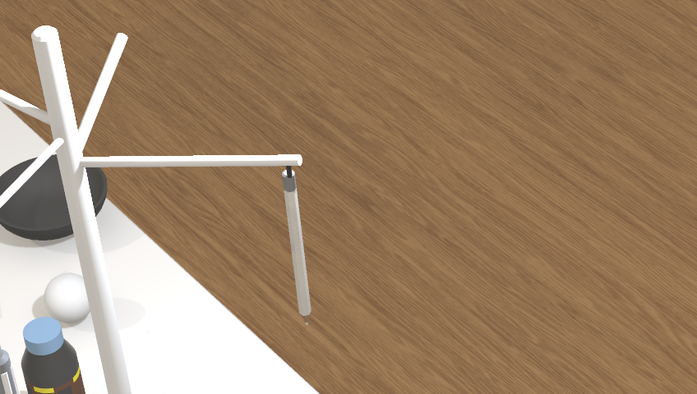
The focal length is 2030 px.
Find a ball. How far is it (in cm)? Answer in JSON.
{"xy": [66, 298], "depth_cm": 171.6}
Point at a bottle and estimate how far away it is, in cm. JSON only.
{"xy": [49, 359], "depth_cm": 158.6}
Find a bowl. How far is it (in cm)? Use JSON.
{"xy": [44, 200], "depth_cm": 187.0}
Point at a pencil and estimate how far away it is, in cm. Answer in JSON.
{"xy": [297, 245], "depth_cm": 129.0}
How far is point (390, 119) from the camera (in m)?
3.09
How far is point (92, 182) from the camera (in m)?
1.86
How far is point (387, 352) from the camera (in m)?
2.70
